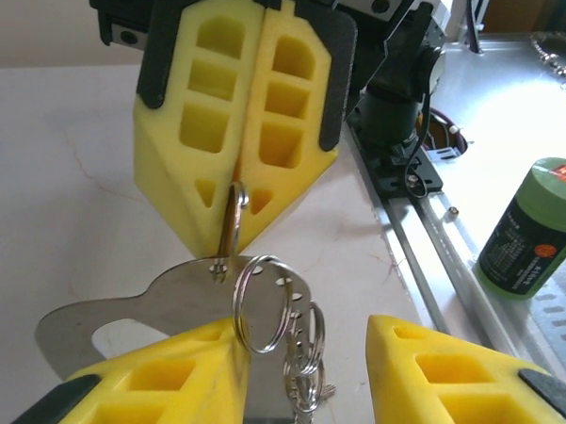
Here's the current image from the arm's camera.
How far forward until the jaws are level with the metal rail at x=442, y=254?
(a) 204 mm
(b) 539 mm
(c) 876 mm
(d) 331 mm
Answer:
a
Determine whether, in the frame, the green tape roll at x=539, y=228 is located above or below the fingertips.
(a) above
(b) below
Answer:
a
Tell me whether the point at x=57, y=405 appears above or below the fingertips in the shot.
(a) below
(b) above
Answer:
a
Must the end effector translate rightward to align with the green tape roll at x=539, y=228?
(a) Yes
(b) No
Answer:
a
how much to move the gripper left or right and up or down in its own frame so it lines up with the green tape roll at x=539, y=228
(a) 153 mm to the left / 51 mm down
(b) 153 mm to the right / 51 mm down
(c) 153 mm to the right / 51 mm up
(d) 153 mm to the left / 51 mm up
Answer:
b
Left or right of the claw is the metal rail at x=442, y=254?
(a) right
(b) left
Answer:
a
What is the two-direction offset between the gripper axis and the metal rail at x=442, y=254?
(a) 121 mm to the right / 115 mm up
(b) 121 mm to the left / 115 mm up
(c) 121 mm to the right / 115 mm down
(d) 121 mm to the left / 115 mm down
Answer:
c
